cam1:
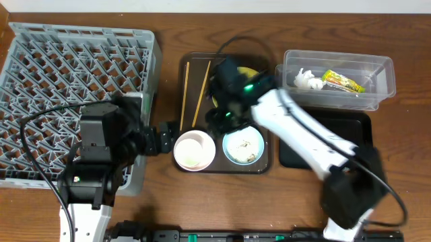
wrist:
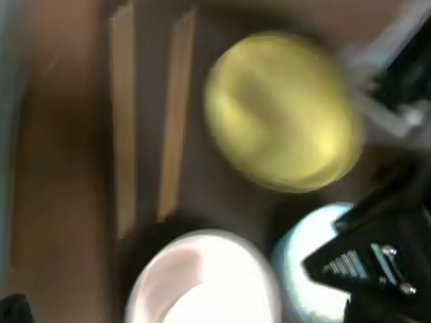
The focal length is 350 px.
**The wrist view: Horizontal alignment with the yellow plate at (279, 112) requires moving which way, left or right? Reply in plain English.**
Going by the photo, right.

